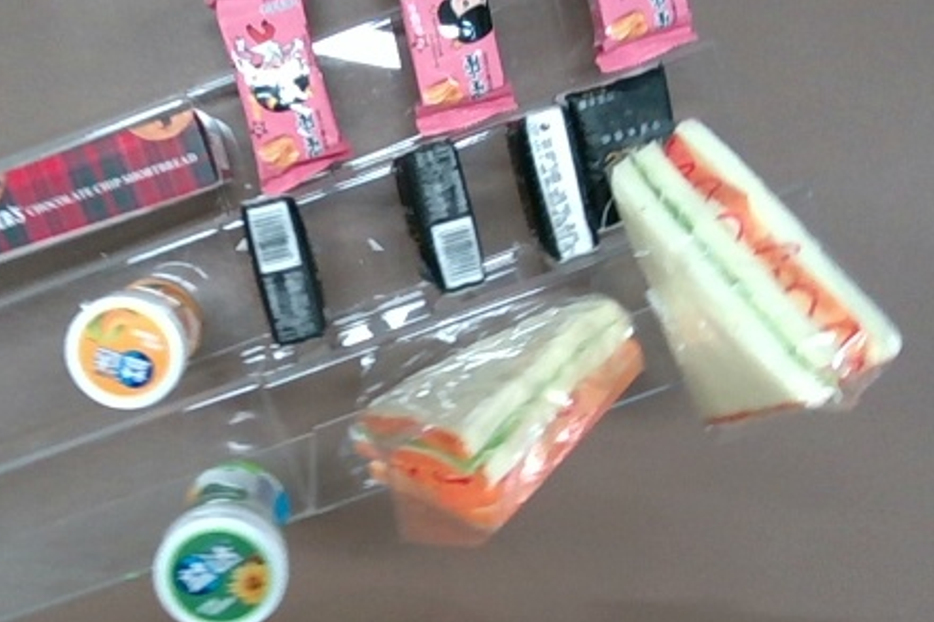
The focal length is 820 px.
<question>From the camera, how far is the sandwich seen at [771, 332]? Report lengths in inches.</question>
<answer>12.8 inches</answer>
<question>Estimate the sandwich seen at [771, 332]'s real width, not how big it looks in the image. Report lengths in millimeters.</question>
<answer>75 millimeters</answer>
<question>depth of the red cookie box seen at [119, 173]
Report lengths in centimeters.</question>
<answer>42.3 centimeters</answer>
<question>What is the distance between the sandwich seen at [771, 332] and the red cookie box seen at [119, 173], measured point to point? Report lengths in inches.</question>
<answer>12.5 inches</answer>
